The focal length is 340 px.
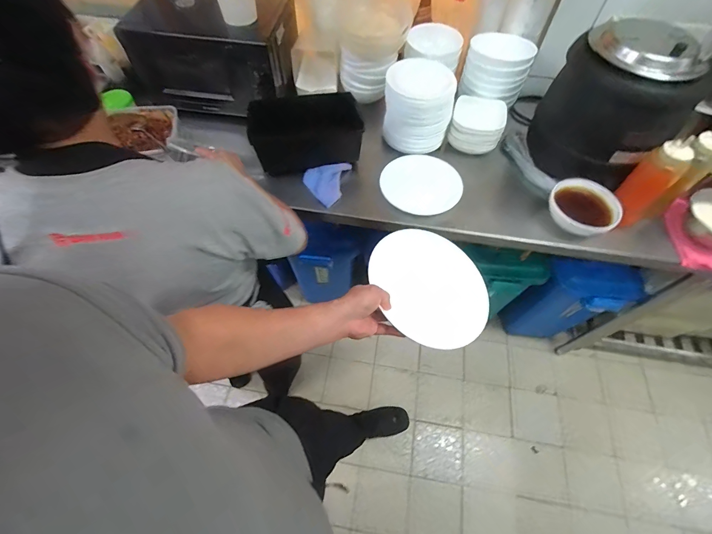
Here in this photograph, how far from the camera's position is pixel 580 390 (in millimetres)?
1603

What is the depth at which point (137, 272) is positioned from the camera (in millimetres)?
489

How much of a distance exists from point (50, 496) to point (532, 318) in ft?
5.422

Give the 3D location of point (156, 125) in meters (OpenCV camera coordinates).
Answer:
(-0.622, -0.442, 1.051)

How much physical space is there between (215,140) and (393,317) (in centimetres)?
91.7

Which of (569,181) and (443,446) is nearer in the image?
(569,181)

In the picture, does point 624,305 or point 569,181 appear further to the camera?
point 624,305

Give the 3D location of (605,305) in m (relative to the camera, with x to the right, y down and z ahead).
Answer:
(0.945, 0.144, 1.276)

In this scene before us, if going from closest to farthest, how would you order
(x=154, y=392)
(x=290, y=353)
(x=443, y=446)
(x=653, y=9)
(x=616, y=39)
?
(x=154, y=392), (x=290, y=353), (x=616, y=39), (x=653, y=9), (x=443, y=446)

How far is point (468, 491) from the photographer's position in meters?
1.429

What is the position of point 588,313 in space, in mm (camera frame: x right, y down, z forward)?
(1000, 202, 1450)

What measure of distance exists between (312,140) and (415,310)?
630mm

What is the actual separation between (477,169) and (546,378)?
1.118 m

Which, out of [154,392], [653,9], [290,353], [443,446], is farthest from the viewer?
[443,446]

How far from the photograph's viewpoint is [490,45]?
1.049m

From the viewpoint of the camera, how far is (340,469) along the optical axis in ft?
4.747

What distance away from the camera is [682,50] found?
732 millimetres

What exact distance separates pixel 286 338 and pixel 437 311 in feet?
1.013

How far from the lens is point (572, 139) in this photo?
966 mm

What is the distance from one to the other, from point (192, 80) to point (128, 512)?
120.6 centimetres

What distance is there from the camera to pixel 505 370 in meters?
1.677

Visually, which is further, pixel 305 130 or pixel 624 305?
pixel 624 305

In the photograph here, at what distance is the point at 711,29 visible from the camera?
1.036m
